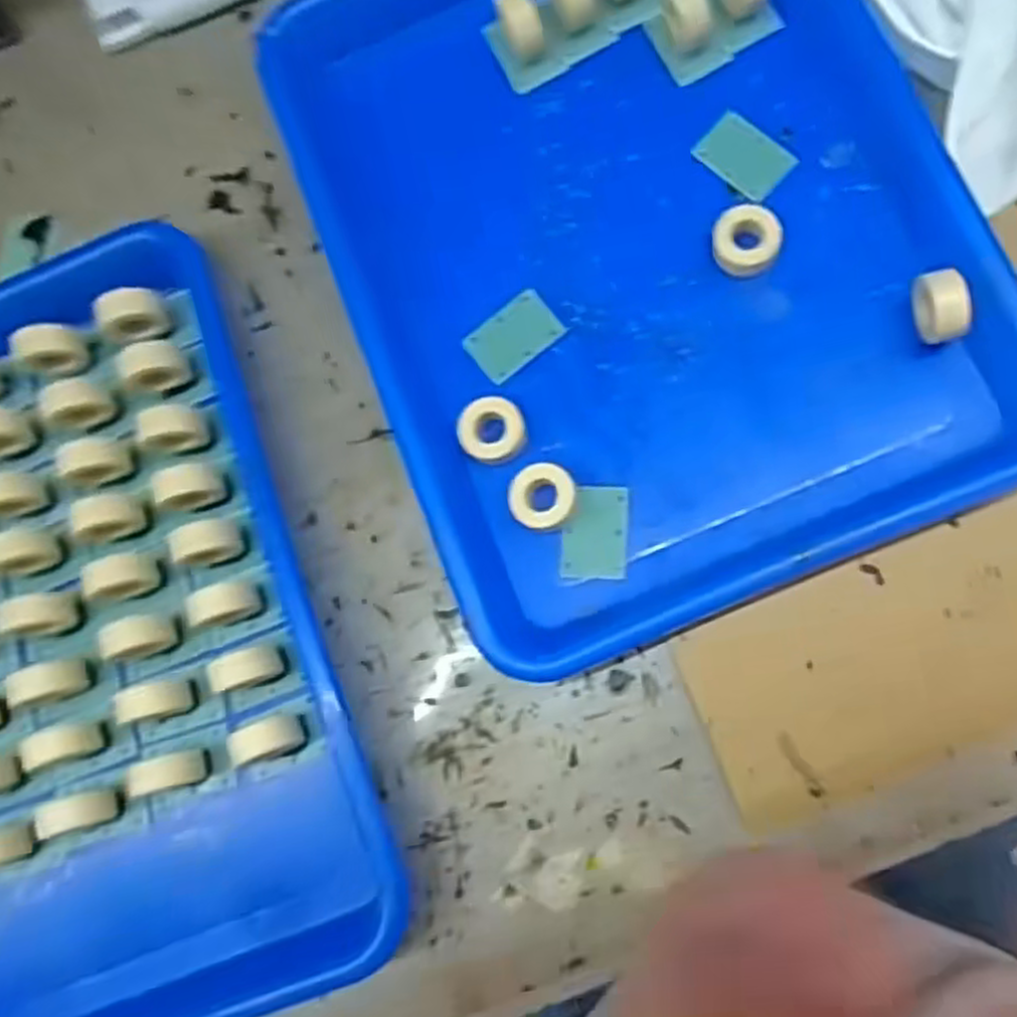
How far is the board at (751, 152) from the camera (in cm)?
34.4
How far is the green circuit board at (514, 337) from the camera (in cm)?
34.2
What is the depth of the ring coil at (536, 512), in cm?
32.4
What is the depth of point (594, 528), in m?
0.324
